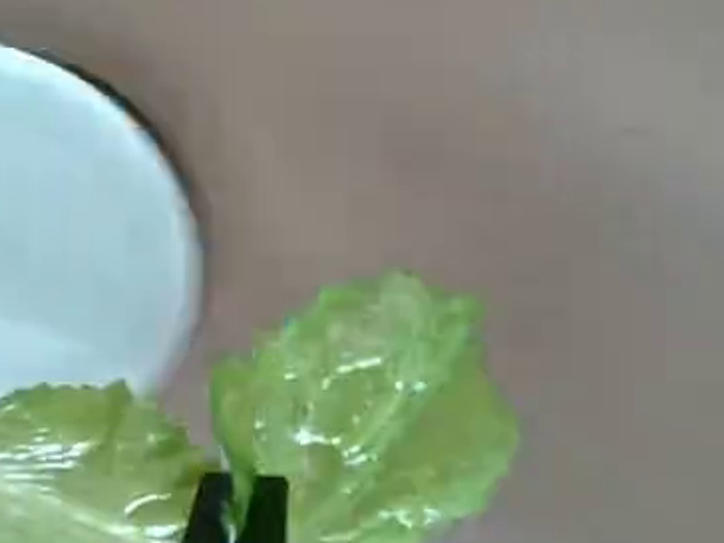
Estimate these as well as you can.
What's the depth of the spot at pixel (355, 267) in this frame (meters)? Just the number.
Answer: 0.363
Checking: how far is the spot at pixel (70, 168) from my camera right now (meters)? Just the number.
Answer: 0.320
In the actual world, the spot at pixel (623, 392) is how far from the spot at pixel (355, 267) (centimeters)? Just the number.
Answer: 15.4
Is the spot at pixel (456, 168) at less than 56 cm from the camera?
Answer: Yes.
